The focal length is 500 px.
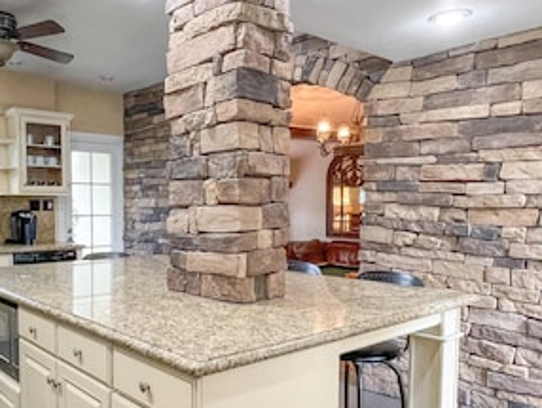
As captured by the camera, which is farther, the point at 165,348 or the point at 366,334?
the point at 366,334

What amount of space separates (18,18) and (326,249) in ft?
19.3

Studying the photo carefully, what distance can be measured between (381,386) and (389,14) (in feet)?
7.57

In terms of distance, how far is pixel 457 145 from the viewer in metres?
3.37

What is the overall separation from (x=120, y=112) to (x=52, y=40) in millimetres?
1809

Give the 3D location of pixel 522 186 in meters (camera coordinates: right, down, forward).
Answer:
(1.30, -0.07, 3.16)

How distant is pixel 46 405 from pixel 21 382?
9.5 inches

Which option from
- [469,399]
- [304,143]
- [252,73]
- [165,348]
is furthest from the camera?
[304,143]

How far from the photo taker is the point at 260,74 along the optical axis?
1960mm

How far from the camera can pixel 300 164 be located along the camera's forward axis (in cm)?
898

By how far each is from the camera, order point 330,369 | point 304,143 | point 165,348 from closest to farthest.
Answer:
1. point 165,348
2. point 330,369
3. point 304,143

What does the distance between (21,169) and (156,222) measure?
4.86ft

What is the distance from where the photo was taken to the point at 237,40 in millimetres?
1907

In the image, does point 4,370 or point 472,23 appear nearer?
point 4,370

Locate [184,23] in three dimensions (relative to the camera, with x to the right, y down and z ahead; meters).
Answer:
(-0.38, -0.74, 2.10)

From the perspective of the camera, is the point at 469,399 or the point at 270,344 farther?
the point at 469,399

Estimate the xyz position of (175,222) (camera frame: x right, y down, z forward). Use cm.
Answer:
(-42, 8, 208)

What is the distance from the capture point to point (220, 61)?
6.38 ft

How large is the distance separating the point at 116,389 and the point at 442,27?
2.53 metres

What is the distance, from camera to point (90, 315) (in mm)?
1527

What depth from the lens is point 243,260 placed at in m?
1.85

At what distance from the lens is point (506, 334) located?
10.5ft

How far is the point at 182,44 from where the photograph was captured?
2.09 metres
